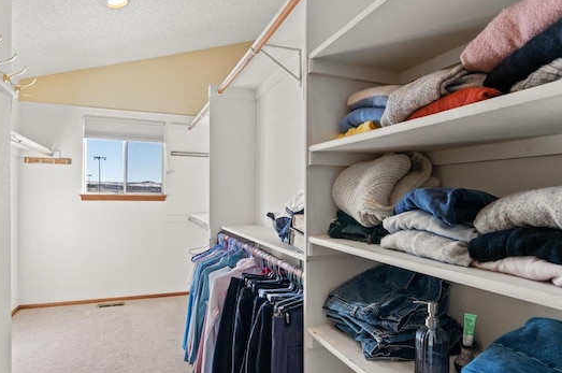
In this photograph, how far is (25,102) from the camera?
3570mm

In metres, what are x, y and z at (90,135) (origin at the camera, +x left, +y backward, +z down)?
(2.10, -3.81, -0.56)

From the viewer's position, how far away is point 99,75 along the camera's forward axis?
3.81m

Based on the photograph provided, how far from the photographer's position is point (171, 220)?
4138 millimetres

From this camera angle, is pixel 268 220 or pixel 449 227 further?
pixel 268 220

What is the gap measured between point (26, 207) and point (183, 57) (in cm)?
235

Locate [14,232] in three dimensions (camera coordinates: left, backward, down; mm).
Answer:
(2718, -3465, 471)

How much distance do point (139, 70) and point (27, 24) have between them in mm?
1539

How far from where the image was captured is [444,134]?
893 mm

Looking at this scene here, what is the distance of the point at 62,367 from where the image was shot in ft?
8.06

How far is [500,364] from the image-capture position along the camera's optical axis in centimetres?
71

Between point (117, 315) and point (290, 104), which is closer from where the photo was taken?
point (290, 104)

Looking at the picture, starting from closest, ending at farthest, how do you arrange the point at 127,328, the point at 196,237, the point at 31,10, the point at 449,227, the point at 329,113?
the point at 449,227
the point at 329,113
the point at 31,10
the point at 127,328
the point at 196,237

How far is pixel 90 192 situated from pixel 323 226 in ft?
11.4

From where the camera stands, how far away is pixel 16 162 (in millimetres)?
3490

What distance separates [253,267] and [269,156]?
0.93 metres

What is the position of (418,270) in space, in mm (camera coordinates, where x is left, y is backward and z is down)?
(-298, -790, 183)

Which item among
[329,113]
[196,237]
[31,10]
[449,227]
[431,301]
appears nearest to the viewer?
[449,227]

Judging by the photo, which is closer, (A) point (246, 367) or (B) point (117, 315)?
(A) point (246, 367)

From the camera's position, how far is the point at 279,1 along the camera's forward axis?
3032 mm

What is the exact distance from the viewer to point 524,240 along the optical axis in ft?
2.15

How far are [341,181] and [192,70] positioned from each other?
3.40 meters

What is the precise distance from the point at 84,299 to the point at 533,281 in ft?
13.8
